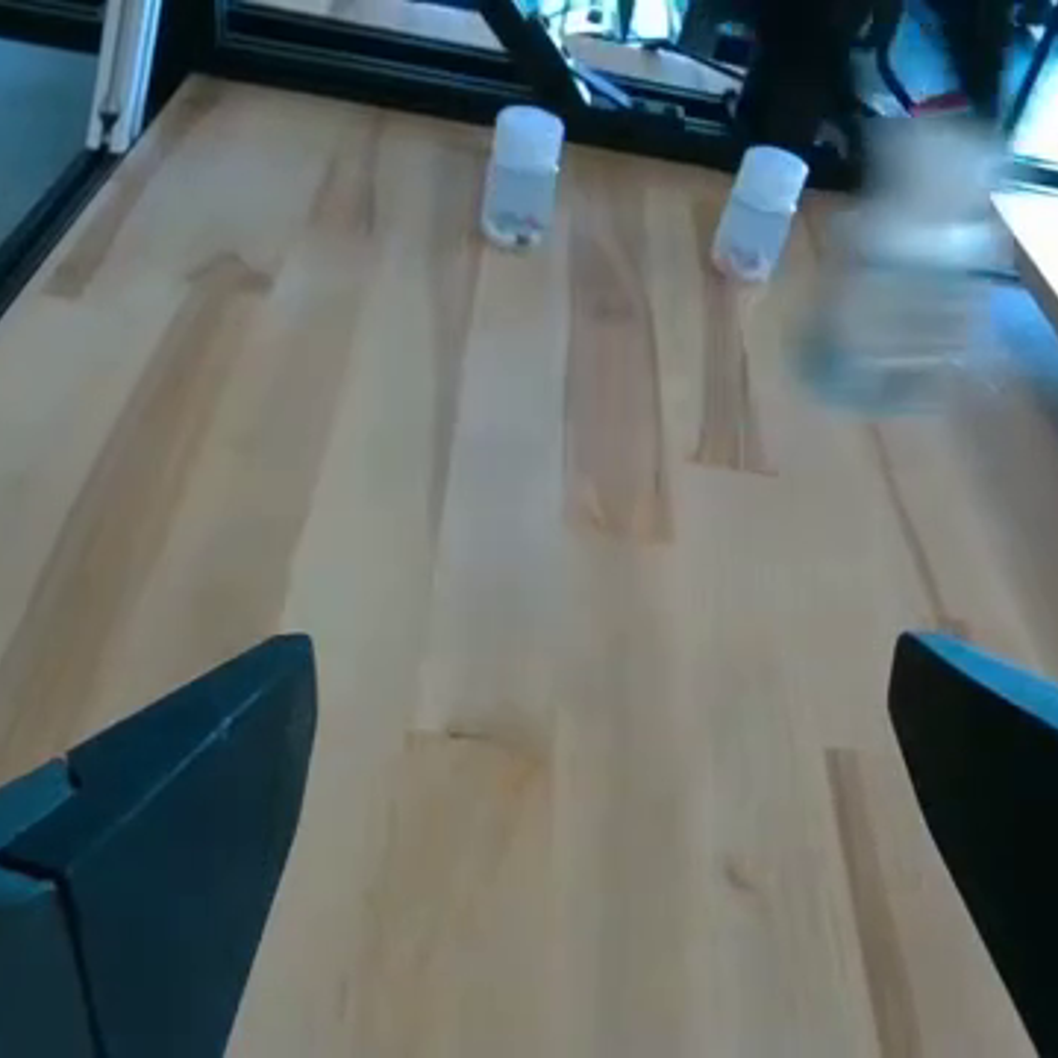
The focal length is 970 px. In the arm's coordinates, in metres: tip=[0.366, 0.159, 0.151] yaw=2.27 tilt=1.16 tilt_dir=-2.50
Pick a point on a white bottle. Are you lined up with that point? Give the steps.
White bottle: pixel (527, 133)
Where the gripper would land if it went straight down: below the picture
Error right in the picture ≈ -0.009 m
Error up in the picture ≈ 0.387 m
Picture right, in the arm's axes = (cos(yaw), sin(yaw)) = (cos(2.27), sin(2.27)) = (-0.644, 0.765)
Picture up, in the arm's axes = (-sin(yaw), cos(yaw)) = (-0.765, -0.644)
Move = error right · picture right + error up · picture up = -0.009 · (-0.644, 0.765) + 0.387 · (-0.765, -0.644) = (-0.290, -0.256) m
Target = tip + move = (0.366, 0.159) + (-0.290, -0.256) = (0.076, -0.097) m
Distance to move = √((-0.290)² + (-0.256)²) = 0.387 m
Lined up (within 0.02 m)? 0.387 ≥ 0.02, so no
